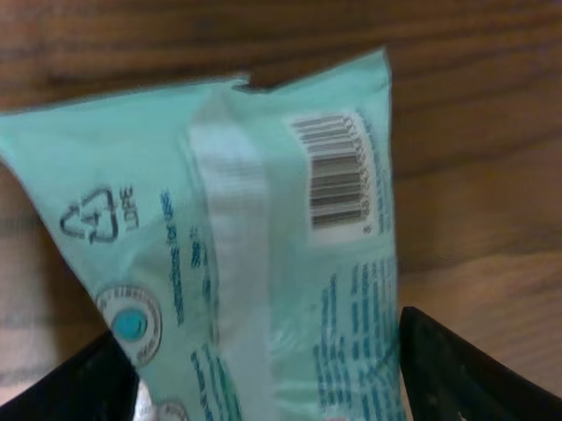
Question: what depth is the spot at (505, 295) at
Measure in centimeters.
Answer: It's roughly 12.7 centimeters from the lens.

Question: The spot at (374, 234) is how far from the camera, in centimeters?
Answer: Depth: 8.4 centimeters.

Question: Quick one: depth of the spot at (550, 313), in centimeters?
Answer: I'd say 13.4 centimeters.

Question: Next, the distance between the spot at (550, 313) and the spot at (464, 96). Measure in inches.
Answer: 3.2 inches or so.

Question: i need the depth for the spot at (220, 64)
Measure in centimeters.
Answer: I'd say 9.2 centimeters.

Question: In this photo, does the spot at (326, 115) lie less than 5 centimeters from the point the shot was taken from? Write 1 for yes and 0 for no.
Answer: 0

